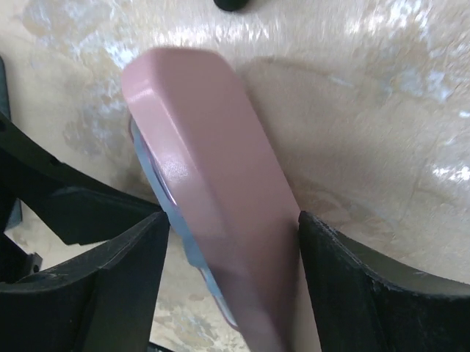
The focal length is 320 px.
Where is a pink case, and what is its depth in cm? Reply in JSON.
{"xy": [194, 115], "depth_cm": 11.2}
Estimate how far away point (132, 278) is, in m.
0.100
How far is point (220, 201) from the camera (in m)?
0.111
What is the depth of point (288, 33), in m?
0.153
